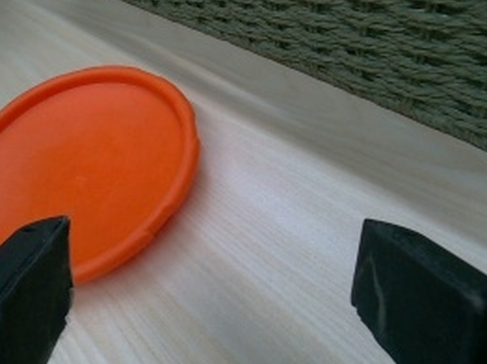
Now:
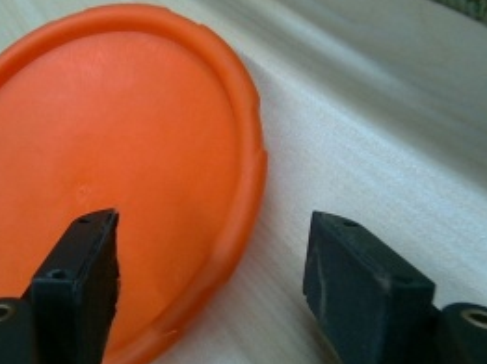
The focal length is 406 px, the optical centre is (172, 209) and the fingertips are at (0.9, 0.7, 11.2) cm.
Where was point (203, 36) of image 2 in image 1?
[160, 80]
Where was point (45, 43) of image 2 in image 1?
[48, 92]
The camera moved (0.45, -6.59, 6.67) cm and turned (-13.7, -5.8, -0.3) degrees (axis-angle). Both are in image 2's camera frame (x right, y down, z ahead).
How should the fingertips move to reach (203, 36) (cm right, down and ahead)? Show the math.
Same point in image 1: (160, 80)
Lens distortion: small
Without the rotation = (160, 80) rotated by (13.7, 5.8, 0.3) degrees = (203, -39)
Shift in y = -39 - 36 = -75 px
Pixels from centre = -39 - 209 = -248 px
Depth = (focal length * move down - pixels from centre * move ahead) / shift = (406 * (-6.59) - (-248) * 6.67) / (-75) = (-2675.54 - (-1654.16)) / (-75) = -1021.38 / (-75) = 13.6 cm
Right of the camera = (x - centre x) * depth / focal length = (203 - 172) * 13.6 / 406 = 1.0 cm
Down from the camera = (y - centre y) * depth / focal length = (36 - 209) * 13.6 / 406 = -5.8 cm
Offset = (right, down, depth) - fingertips = (1.0, -5.8, 13.6) - (0.9, 0.7, 11.2) = (0.1, -6.5, 2.4) cm
Between the fingers? no
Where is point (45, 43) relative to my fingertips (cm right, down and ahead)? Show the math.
Same point in image 1: (48, 92)
Lens distortion: small
Without the rotation = (48, 92) rotated by (13.7, 5.8, 0.3) degrees = (82, -19)
Shift in y = -19 - 43 = -62 px
Pixels from centre = -19 - 209 = -228 px
Depth = (focal length * move down - pixels from centre * move ahead) / shift = (406 * (-6.59) - (-228) * 6.67) / (-62) = (-2675.54 - (-1520.76)) / (-62) = -1154.78 / (-62) = 18.6 cm
Right of the camera = (x - centre x) * depth / focal length = (45 - 172) * 18.6 / 406 = -5.8 cm
Down from the camera = (y - centre y) * depth / focal length = (43 - 209) * 18.6 / 406 = -7.6 cm
Offset = (right, down, depth) - fingertips = (-5.8, -7.6, 18.6) - (0.9, 0.7, 11.2) = (-6.7, -8.3, 7.4) cm
Between the fingers? no
